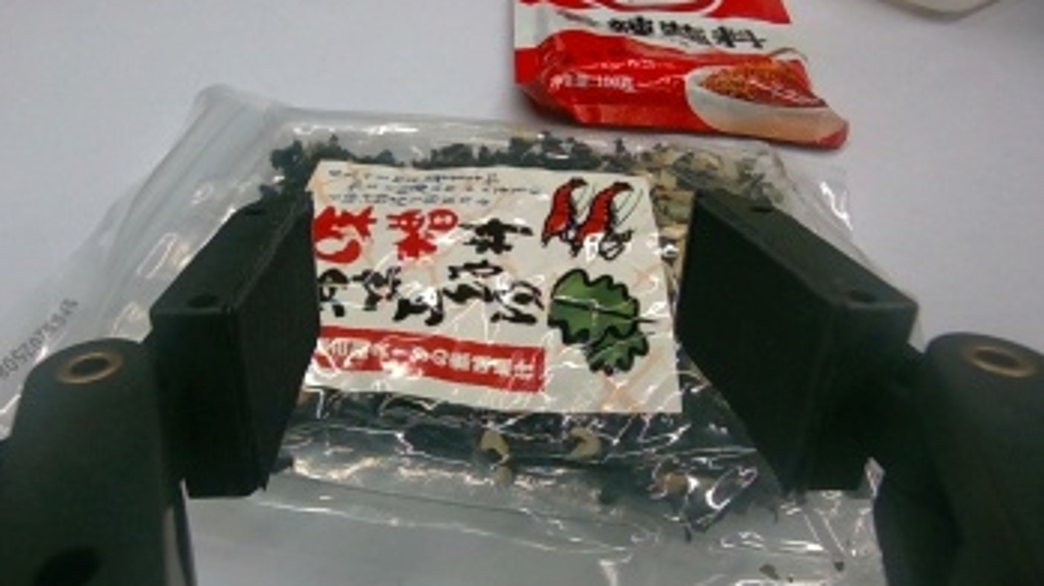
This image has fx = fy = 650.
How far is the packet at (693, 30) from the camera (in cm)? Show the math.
True size ~ 14.7 cm
Edge pixels: (517, 12), (790, 41)
Apparent size = sqrt((790 - 517)**2 + (41 - 12)**2) = 275 px
Distance from the camera = focal length * true size / apparent size = 650 * 14.7 / 275 = 34.7 cm
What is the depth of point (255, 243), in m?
0.09
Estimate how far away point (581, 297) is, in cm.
19.0
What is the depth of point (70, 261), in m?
0.23
